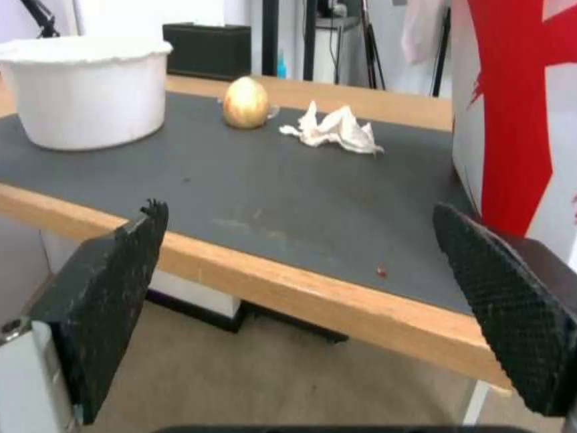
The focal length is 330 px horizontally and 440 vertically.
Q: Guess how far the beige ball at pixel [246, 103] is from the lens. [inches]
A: It's about 20.2 in away.
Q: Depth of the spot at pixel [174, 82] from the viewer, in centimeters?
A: The spot at pixel [174, 82] sits about 78.6 cm away.
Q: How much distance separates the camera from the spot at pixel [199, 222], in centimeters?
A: Estimated at 32.9 cm.
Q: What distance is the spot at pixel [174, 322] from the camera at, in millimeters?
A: 1257 mm from the camera.
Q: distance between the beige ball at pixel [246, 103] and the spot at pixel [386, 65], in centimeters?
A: It comes to 261.7 cm.
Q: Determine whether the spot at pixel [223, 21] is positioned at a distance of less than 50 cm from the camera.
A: no
